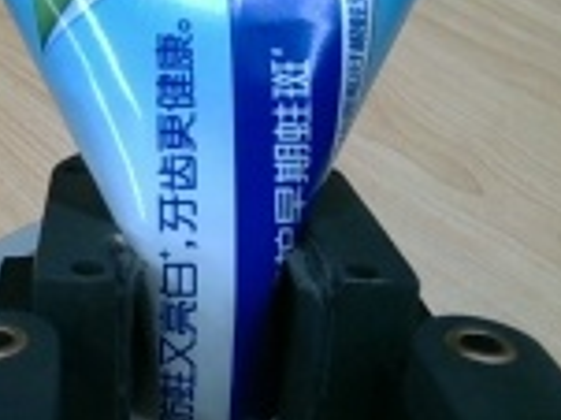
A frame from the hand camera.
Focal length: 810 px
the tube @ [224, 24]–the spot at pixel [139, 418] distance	4.4 centimetres
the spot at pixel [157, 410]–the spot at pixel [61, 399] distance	2.4 centimetres
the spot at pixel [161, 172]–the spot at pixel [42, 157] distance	22.4 centimetres
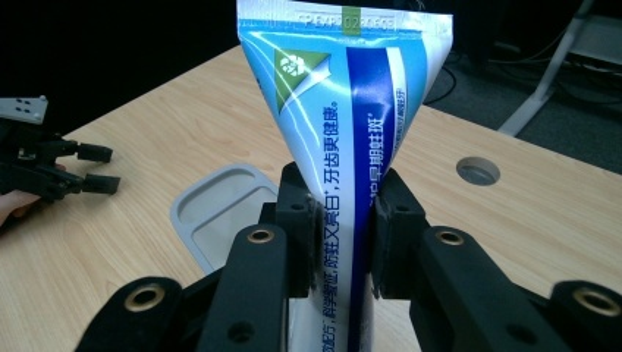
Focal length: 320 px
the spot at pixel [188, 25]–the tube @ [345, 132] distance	94.9 centimetres
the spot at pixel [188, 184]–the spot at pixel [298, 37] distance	37.4 centimetres
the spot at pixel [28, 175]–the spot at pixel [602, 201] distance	62.1 centimetres
